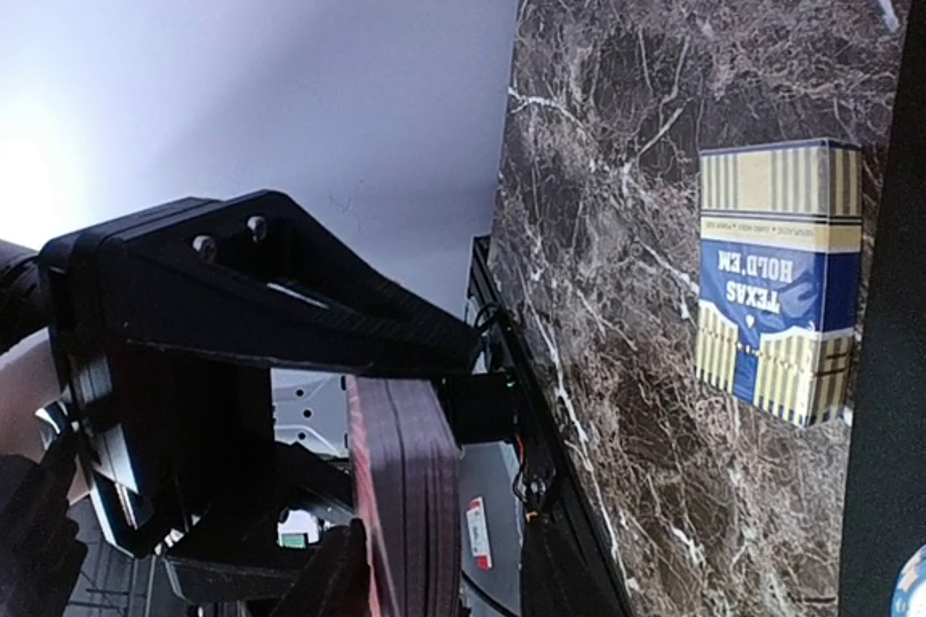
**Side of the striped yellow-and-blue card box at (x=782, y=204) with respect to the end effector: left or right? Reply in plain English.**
Going by the photo, right.

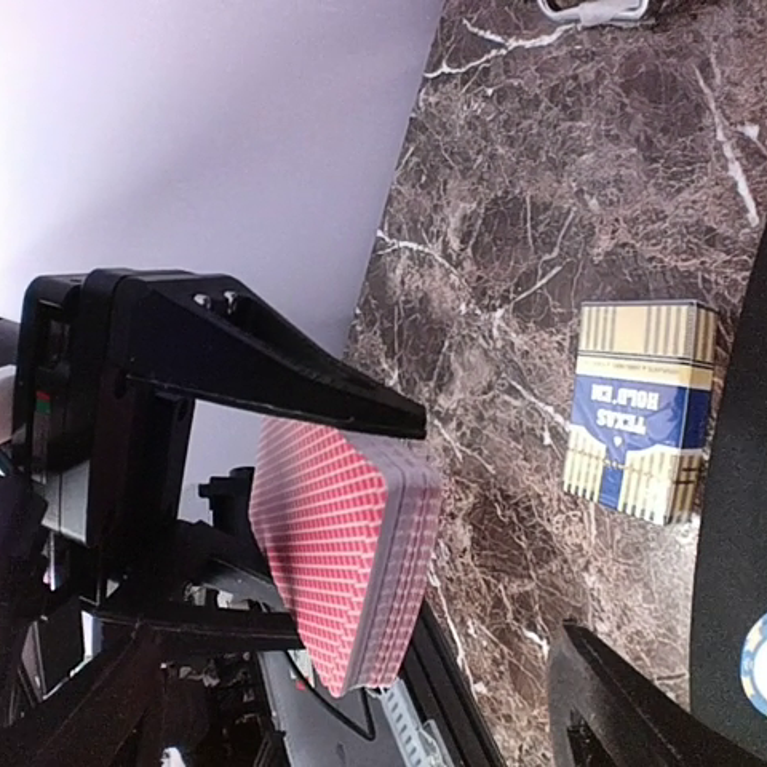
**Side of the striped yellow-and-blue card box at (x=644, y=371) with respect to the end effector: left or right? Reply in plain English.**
Going by the photo, right.

